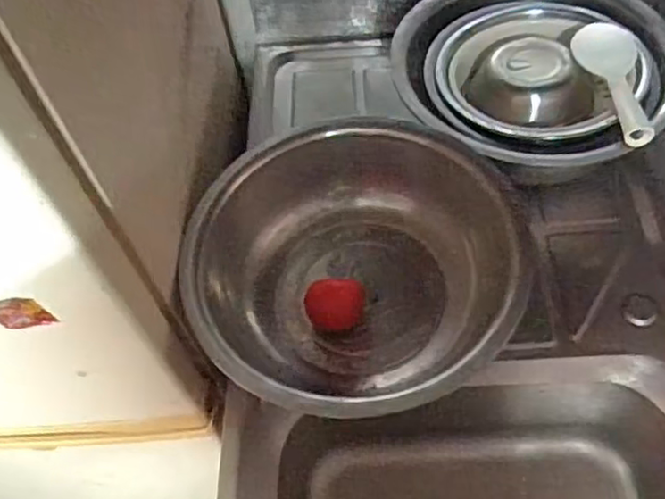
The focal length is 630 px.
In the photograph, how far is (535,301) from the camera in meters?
0.69

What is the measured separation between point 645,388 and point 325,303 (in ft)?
1.12

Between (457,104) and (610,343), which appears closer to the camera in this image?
(610,343)

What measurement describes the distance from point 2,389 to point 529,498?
61.8cm

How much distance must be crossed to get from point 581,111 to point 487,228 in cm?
25.0

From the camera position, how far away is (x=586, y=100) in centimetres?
77.3

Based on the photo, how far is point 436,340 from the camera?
0.68 metres

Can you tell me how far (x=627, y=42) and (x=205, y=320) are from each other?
0.58 meters

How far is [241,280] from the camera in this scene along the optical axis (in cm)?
66.7

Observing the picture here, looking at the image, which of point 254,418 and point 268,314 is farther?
point 268,314

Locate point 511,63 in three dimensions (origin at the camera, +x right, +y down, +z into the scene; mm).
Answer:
(218, -226, 772)

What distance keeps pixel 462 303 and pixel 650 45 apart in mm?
406

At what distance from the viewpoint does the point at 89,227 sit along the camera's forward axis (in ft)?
1.48

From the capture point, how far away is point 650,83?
0.73 meters

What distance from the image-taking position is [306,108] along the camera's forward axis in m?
0.90

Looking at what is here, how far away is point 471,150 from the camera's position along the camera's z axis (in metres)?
0.68

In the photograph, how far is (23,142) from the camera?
36.8 cm

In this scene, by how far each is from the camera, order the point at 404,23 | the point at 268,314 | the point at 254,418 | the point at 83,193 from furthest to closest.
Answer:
the point at 404,23 → the point at 268,314 → the point at 254,418 → the point at 83,193

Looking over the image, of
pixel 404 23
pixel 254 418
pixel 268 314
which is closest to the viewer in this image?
pixel 254 418

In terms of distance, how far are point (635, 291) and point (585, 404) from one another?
137 millimetres

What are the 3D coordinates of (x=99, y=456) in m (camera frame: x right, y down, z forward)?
(-0.483, 0.430, 1.324)

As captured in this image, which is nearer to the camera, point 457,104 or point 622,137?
point 622,137

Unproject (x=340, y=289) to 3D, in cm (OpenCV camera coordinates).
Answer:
(0.9, 4.2, 66.8)
